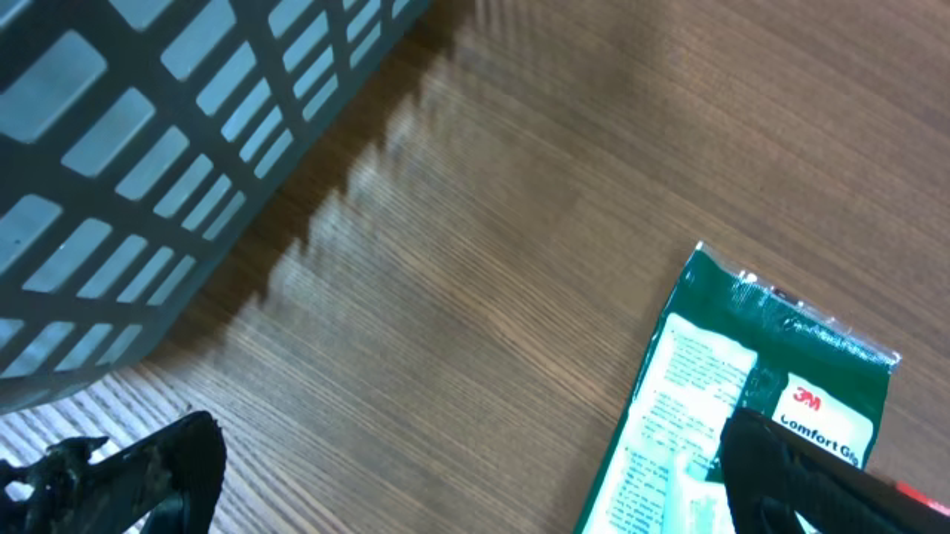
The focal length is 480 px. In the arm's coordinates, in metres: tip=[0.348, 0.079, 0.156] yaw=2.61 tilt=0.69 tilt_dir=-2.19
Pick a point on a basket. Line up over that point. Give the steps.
Basket: at (134, 149)
Where the gripper would land: (452, 401)
Offset right in the picture: about -0.102 m
Offset up in the picture: about 0.078 m
Picture right, in the arm's axes = (cos(yaw), sin(yaw)) = (cos(2.61), sin(2.61)) = (-0.862, 0.507)
Picture up, in the arm's axes = (-sin(yaw), cos(yaw)) = (-0.507, -0.862)
Move = offset right * picture right + offset up * picture up = -0.102 * (-0.862, 0.507) + 0.078 * (-0.507, -0.862) = (0.048, -0.119) m
Target = tip + move = (0.348, 0.079) + (0.048, -0.119) = (0.396, -0.040) m
Distance to move = sqrt(0.048^2 + (-0.119)^2) = 0.128 m
Lined up before moving (within 0.02 m)? 0.128 >= 0.02, so no
